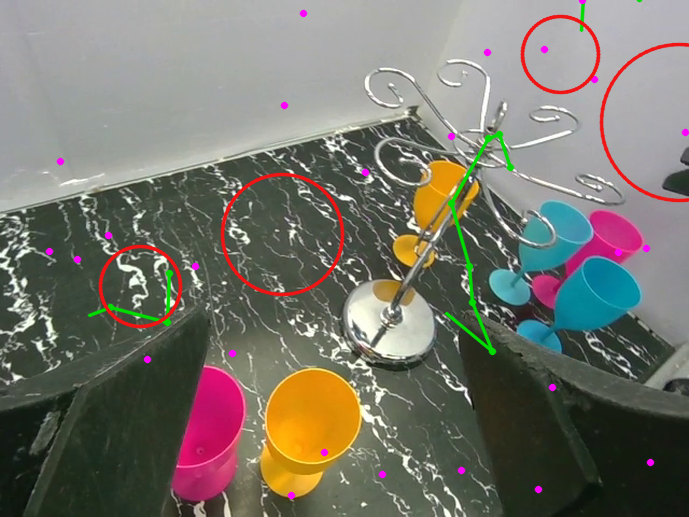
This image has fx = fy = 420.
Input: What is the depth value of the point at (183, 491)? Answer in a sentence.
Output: The range from the camera to the point at (183, 491) is 42.4 centimeters.
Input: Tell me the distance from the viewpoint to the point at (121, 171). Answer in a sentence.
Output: The camera's distance to the point at (121, 171) comes out to 71.2 centimeters.
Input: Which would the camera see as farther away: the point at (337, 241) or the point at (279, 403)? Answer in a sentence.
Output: Measured from the camera, the farther of the point at (337, 241) and the point at (279, 403) is the point at (337, 241).
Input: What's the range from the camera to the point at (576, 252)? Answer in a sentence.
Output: The camera is separated from the point at (576, 252) by 60.2 centimeters.
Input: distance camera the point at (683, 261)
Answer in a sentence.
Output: Seen from the camera, the point at (683, 261) lies at a depth of 68.6 centimeters.
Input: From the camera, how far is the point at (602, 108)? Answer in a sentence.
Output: From the viewpoint of this photo, the point at (602, 108) is 70.9 centimeters away.
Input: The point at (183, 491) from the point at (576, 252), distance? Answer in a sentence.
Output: Going straight from the point at (183, 491) to the point at (576, 252) covers 58.6 centimeters.
